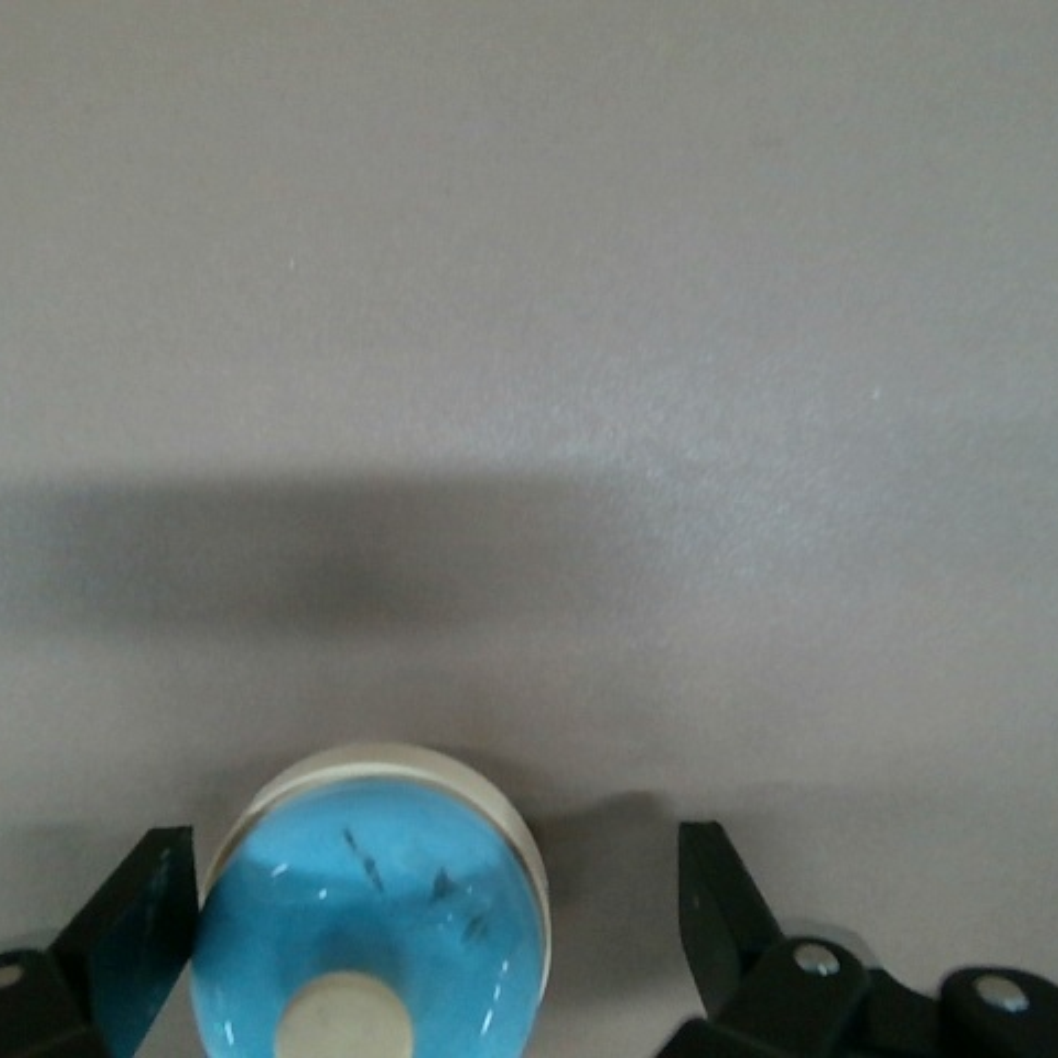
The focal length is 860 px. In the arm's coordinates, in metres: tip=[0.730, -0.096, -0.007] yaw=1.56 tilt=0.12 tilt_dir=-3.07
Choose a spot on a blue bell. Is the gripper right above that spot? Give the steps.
Blue bell: pixel (373, 902)
Going straight down, the gripper lands at: (436, 842)
Error right in the image ≈ -0.007 m
Error up in the image ≈ 0.004 m
Image right, in the arm's axes = (cos(yaw), sin(yaw)) = (cos(1.56), sin(1.56)) = (0.011, 1.000)
Image up, in the arm's axes = (-sin(yaw), cos(yaw)) = (-1.000, 0.011)
Move = error right * image right + error up * image up = -0.007 * (0.011, 1.000) + 0.004 * (-1.000, 0.011) = (-0.004, -0.007) m
New position = tip + move = (0.730, -0.096) + (-0.004, -0.007) = (0.726, -0.103) m
Length of the move = sqrt((-0.004)^2 + (-0.007)^2) = 0.008 m
Lined up (within 0.02 m)? 0.008 < 0.02, so yes
